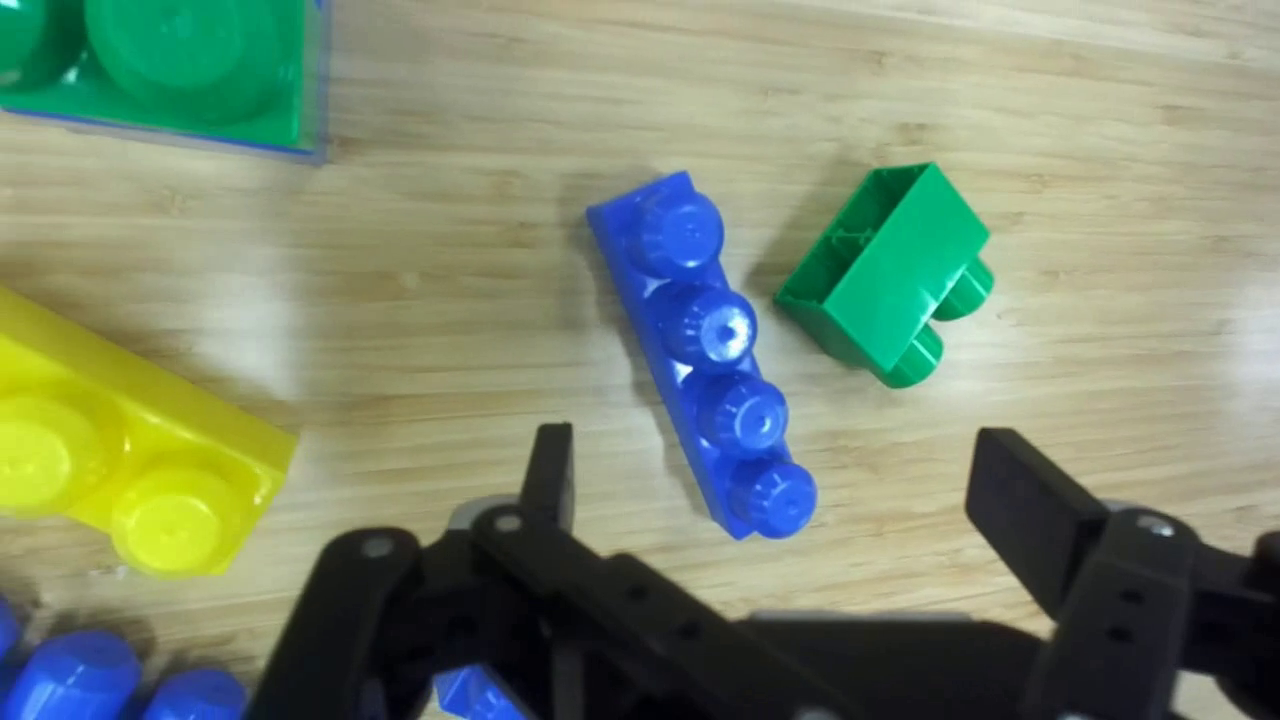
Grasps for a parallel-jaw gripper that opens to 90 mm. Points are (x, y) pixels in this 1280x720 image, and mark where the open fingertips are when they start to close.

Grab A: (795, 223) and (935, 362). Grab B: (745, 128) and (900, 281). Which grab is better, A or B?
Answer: A

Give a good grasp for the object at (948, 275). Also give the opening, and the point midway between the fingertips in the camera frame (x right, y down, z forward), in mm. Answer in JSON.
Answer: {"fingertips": [[831, 380], [895, 148]], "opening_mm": 88, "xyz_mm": [83, -36, 273]}

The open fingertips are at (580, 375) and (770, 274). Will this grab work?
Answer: Yes

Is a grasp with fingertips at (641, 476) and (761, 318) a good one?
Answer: Yes

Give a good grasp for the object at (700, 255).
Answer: [[628, 402], [760, 331]]

